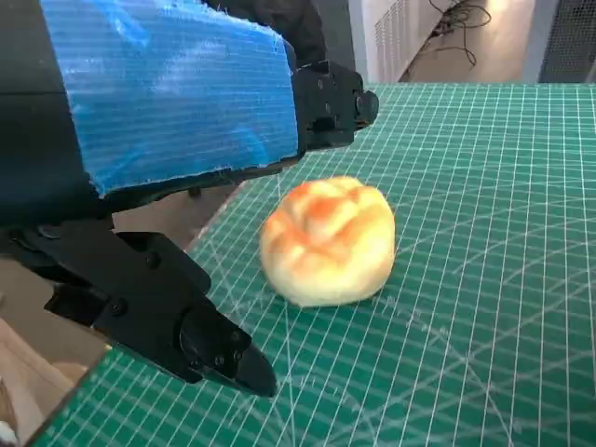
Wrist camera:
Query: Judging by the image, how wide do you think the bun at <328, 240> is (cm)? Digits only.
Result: 7.5
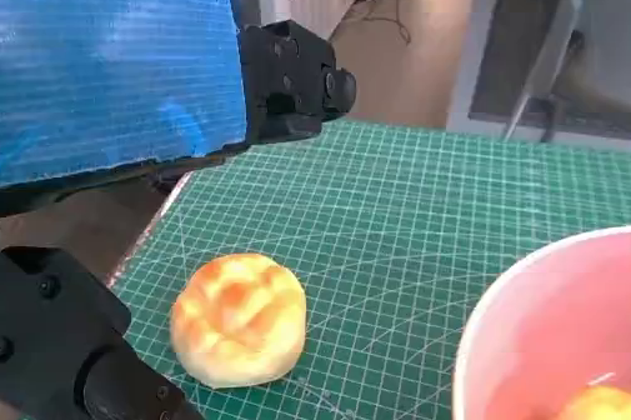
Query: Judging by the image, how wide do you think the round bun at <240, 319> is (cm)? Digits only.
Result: 7.5
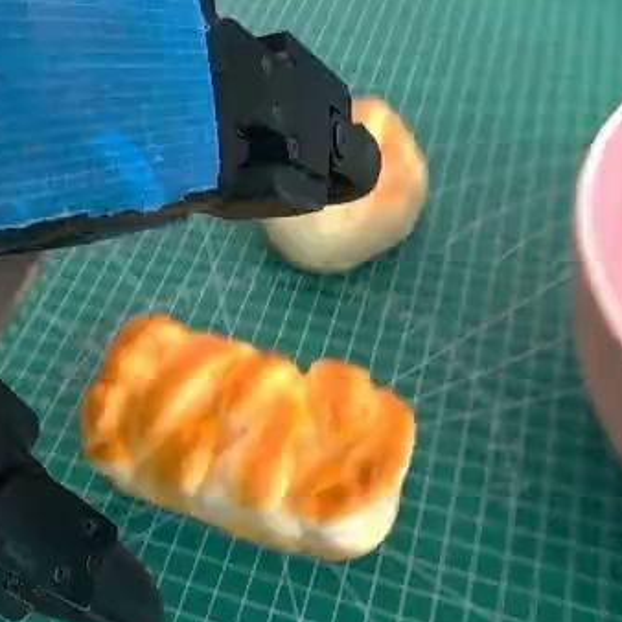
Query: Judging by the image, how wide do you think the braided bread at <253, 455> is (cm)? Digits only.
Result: 5.9
